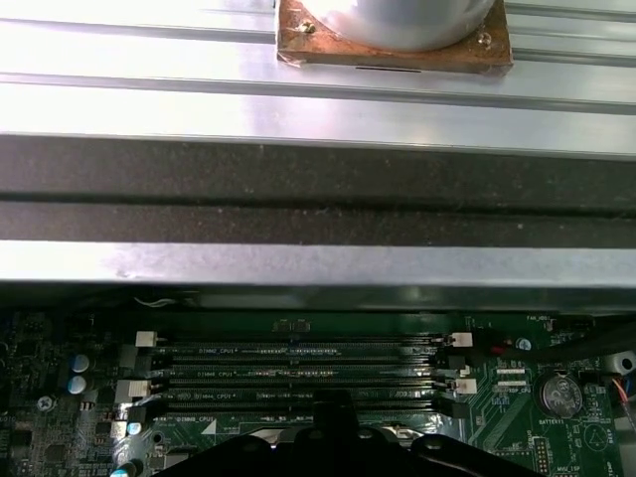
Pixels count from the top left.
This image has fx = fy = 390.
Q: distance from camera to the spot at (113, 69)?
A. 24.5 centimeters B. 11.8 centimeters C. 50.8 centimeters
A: A.
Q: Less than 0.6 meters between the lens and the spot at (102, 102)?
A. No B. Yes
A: B.
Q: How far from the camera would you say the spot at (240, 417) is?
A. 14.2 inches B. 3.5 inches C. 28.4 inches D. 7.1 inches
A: D.
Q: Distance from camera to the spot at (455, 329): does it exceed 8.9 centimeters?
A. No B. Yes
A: B.
